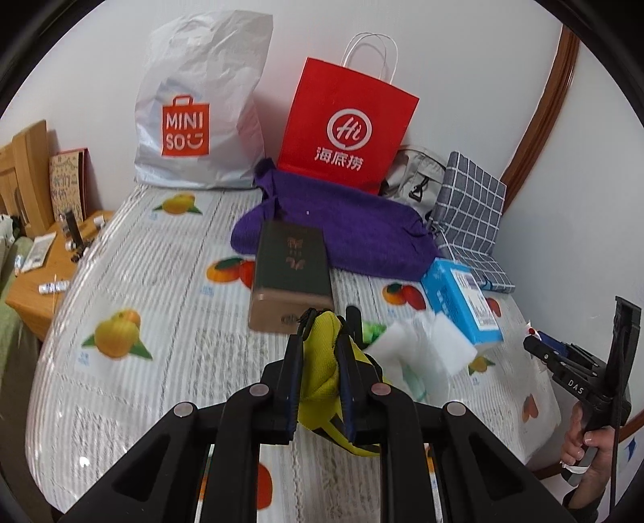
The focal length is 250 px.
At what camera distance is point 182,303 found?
25.0cm

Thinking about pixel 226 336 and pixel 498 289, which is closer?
pixel 226 336

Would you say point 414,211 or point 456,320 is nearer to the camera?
point 456,320

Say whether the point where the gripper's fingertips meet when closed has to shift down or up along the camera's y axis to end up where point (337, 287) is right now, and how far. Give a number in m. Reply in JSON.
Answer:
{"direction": "up", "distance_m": 0.023}

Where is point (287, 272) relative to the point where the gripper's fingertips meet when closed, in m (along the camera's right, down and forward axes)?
(-0.029, -0.042, 0.114)

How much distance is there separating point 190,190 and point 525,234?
3.021 ft

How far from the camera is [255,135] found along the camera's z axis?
0.372 m

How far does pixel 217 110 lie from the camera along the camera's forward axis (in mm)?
273

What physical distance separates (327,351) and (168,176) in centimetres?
42.4

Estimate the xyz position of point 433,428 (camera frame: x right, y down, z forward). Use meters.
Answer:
(0.036, 0.046, 0.061)

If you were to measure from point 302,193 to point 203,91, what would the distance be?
0.272m

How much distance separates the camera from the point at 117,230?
278 mm

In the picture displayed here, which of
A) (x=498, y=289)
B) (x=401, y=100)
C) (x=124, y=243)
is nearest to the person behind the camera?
(x=124, y=243)

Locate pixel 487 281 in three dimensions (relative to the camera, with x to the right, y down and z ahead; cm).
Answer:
(37.9, 0.3, 46.0)

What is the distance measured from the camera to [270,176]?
16.73 inches

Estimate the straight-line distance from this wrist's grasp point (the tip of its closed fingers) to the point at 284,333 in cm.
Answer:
14.0

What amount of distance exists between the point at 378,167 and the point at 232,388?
46.9cm

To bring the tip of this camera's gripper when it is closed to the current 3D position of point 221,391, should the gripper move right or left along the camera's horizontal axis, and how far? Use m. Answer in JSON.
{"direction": "left", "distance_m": 0.089}

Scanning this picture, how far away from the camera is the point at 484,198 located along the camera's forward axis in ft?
1.647

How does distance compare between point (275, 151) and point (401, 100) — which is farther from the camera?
point (275, 151)

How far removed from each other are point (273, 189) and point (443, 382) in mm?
402

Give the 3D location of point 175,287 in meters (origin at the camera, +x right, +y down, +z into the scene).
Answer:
(-0.168, 0.009, 0.259)

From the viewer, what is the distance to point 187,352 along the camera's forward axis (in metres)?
0.216

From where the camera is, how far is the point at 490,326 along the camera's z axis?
30.1 cm

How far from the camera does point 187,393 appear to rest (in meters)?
0.188

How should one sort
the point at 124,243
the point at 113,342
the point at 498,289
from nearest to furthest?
the point at 113,342 < the point at 124,243 < the point at 498,289

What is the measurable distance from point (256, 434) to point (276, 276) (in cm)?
18.4
